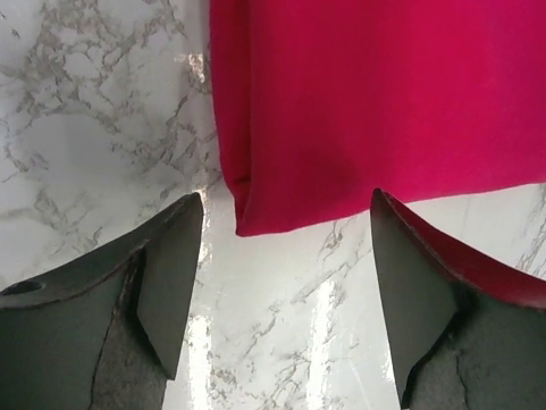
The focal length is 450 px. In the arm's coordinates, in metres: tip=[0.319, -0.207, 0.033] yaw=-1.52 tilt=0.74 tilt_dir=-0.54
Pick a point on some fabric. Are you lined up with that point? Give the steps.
Fabric: pixel (420, 33)
Where the gripper would land if lowered vertically: (283, 205)
Error right in the image ≈ 0.054 m
Error up in the image ≈ 0.054 m
Image right, in the arm's axes = (cos(yaw), sin(yaw)) = (cos(-1.52), sin(-1.52)) = (0.051, -0.999)
Image up, in the arm's axes = (-sin(yaw), cos(yaw)) = (0.999, 0.051)
Move = error right × image right + error up × image up = 0.054 × (0.051, -0.999) + 0.054 × (0.999, 0.051) = (0.057, -0.051) m
New position = tip + move = (0.319, -0.207) + (0.057, -0.051) = (0.376, -0.258) m
Length of the move = √(0.057² + (-0.051)²) = 0.076 m
Lined up (within 0.02 m)? 0.076 ≥ 0.02, so no
